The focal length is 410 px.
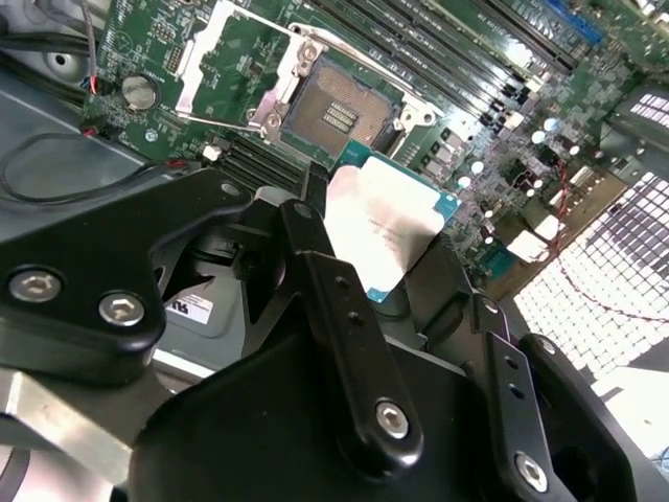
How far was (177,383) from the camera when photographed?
0.172 m

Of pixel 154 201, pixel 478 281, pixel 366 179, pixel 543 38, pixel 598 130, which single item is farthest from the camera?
pixel 478 281

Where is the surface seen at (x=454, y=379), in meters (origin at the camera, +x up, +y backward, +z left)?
(-0.029, -0.091, -0.027)

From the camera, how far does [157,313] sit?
0.068 m

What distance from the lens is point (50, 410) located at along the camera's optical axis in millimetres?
60

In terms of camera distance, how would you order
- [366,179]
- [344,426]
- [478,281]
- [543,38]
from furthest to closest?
[478,281], [543,38], [366,179], [344,426]

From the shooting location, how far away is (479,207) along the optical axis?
292mm

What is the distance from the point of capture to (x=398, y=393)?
2.74 inches

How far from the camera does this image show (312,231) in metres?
0.107

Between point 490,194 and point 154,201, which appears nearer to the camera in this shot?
point 154,201

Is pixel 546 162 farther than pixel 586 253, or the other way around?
pixel 546 162

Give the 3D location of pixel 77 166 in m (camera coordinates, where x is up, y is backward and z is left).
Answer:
(0.047, -0.235, 0.147)

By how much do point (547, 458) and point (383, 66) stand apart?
0.736 ft

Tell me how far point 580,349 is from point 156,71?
293 mm

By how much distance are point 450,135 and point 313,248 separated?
0.630 ft

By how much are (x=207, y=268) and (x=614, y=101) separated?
271 mm

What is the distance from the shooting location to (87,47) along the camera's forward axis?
252 millimetres

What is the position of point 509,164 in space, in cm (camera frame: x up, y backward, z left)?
(5.6, -27.5, -11.7)

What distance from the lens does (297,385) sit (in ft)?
0.230

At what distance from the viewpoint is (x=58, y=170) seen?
22.2cm

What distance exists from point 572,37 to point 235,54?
19.5 centimetres

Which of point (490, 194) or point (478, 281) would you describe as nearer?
point (490, 194)

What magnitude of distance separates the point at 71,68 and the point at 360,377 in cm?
29.4
